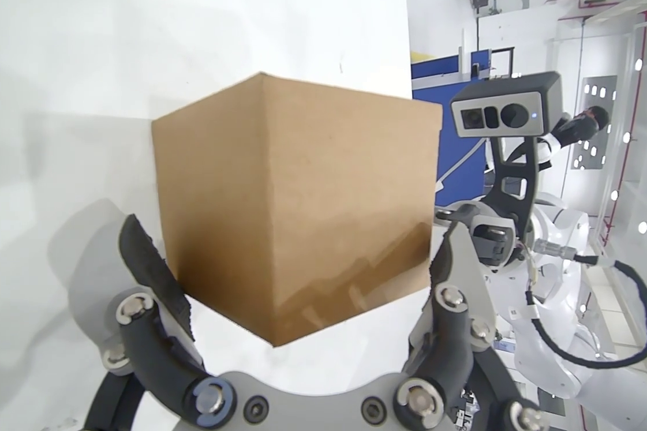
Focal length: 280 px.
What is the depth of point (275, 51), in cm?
19.4
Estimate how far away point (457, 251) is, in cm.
10.4
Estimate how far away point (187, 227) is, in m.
0.114
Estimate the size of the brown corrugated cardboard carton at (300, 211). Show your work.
True size ≈ 12.6 cm
Edge pixels: (159, 200), (431, 222)
Size in the image = √((431 − 159)² + (222 − 200)²) = 273 px
